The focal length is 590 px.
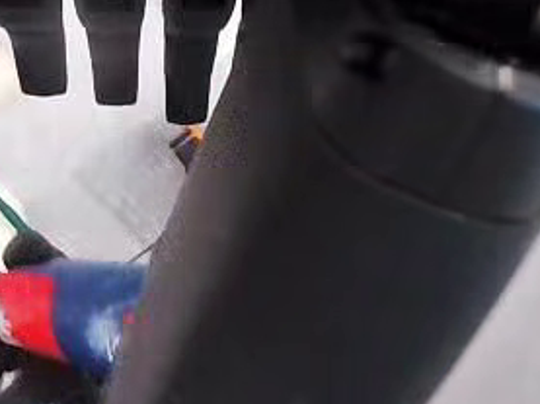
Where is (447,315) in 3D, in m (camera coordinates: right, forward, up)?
(0.020, 0.073, -0.013)

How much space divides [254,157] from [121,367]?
0.163 ft

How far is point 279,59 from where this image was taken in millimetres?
65

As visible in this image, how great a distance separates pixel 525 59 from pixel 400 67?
14mm

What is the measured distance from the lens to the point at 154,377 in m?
0.089

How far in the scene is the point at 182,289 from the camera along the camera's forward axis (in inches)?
3.22

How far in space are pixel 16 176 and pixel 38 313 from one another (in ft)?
1.795

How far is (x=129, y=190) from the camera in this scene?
732 mm

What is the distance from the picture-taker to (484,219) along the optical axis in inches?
2.56

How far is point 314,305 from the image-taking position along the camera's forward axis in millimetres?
72

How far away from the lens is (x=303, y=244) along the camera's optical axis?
6.8cm

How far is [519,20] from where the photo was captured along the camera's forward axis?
0.060 m

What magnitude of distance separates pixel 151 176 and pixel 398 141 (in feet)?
2.282

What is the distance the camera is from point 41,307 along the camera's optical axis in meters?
0.159

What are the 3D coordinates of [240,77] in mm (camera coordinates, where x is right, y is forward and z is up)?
(-4, 72, 15)

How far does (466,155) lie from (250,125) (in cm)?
2.3

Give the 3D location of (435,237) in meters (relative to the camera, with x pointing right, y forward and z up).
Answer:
(0.017, 0.065, -0.004)

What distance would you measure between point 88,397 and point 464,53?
0.147 m
